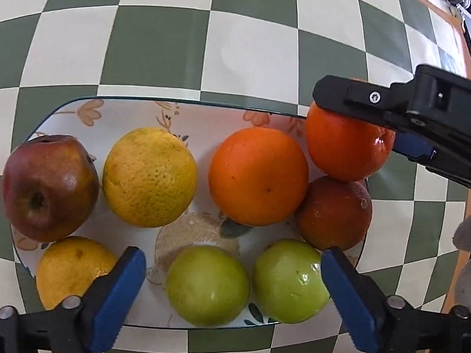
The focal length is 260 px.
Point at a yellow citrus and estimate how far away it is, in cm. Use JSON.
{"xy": [149, 168], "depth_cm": 12.2}
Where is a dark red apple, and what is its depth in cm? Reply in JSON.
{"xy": [48, 182], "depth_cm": 10.5}
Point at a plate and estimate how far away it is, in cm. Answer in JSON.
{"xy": [97, 121], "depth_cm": 15.1}
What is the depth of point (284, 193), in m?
0.141
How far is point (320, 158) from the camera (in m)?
0.139
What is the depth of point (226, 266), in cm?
14.5
